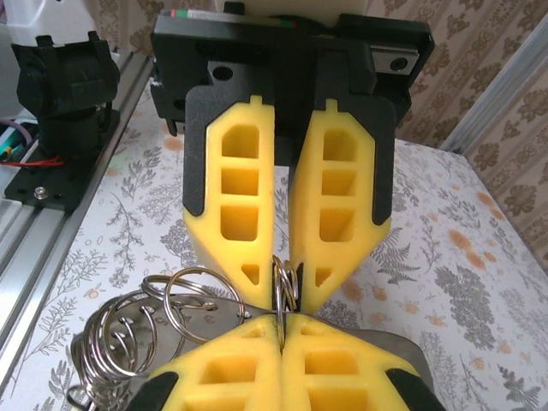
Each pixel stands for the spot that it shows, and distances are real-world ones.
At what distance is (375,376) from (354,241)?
44 millimetres

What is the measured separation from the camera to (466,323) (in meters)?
0.431

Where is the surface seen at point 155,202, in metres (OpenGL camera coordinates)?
(-0.151, 0.003, -0.415)

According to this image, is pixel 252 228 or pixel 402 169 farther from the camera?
pixel 402 169

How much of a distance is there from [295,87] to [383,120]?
0.034 meters

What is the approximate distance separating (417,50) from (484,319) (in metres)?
0.446

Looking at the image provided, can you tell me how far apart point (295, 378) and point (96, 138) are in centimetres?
43.9

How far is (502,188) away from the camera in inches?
28.11

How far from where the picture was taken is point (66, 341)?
0.932 ft

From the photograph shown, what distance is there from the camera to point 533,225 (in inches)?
25.00

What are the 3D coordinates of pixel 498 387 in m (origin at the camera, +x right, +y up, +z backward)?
(0.256, -0.210, -0.381)

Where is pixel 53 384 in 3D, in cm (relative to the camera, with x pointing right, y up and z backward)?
(-17.7, -14.2, -26.2)

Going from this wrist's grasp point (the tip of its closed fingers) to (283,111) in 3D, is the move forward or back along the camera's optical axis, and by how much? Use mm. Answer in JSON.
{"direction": "forward", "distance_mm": 36}

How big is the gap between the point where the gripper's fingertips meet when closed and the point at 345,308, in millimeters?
322

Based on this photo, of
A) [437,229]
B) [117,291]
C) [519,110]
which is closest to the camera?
[117,291]

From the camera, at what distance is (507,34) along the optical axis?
2.182 feet

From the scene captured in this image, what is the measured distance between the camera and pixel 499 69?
717mm

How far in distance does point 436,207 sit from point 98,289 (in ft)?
1.769

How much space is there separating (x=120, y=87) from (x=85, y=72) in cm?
23.8

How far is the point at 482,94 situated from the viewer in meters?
0.755

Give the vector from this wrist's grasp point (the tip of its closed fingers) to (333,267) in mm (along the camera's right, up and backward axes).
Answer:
(16, 17, -6)

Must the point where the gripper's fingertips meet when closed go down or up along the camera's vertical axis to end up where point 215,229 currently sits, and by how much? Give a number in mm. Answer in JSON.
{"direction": "up", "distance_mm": 29}

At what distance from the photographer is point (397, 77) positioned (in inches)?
5.26

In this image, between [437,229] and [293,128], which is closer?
[293,128]

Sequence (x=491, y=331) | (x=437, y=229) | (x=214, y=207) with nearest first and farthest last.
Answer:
(x=214, y=207)
(x=491, y=331)
(x=437, y=229)

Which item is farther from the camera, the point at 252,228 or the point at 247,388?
the point at 252,228

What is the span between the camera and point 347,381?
60 mm
